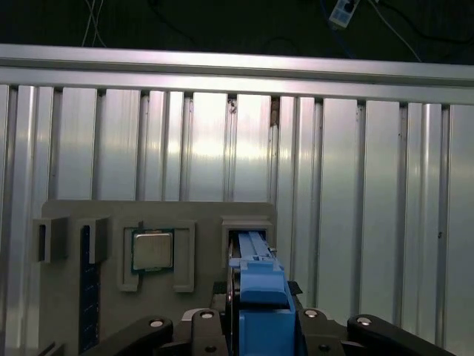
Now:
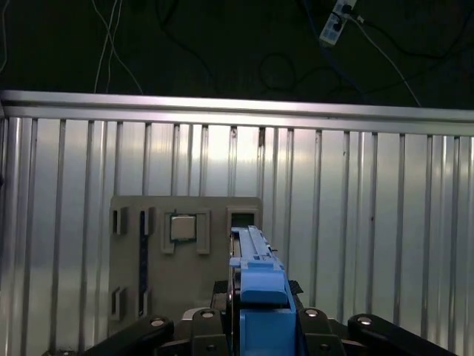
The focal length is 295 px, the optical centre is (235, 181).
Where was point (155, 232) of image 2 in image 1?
[110, 258]
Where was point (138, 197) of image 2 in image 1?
[82, 203]
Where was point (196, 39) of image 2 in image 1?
[190, 21]
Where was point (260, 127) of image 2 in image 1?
[272, 96]
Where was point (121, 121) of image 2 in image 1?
[60, 86]
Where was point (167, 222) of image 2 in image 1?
[128, 242]
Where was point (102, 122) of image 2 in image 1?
[31, 88]
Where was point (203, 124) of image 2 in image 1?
[185, 92]
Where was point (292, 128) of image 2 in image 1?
[322, 98]
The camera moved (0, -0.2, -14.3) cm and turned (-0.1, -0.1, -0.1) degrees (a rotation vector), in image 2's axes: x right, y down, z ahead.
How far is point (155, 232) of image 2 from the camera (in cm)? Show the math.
Same point in image 1: (110, 258)
Lens distortion: small
Without the rotation = (110, 258) rotated by (0.1, 0.1, 0.1) degrees = (111, 257)
Shift in x = 111 − 155 = -44 px
Pixels from centre = 111 − 235 = -124 px
Depth = (focal length × move right − pixels from centre × move ahead) / shift = (295 × 0 − (-124) × (-14.3)) / (-44) = (0 − 1773.2) / (-44) = -1773.2 / (-44) = 40.3 cm
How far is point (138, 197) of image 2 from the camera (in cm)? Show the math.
Same point in image 1: (82, 203)
Lens distortion: small
Without the rotation = (82, 203) rotated by (0.1, 0.1, 0.1) degrees = (83, 202)
Shift in x = 83 − 138 = -55 px
Pixels from centre = 83 − 235 = -152 px
Depth = (focal length × move right − pixels from centre × move ahead) / shift = (295 × 0 − (-152) × (-14.3)) / (-55) = (0 − 2173.6) / (-55) = -2173.6 / (-55) = 39.5 cm
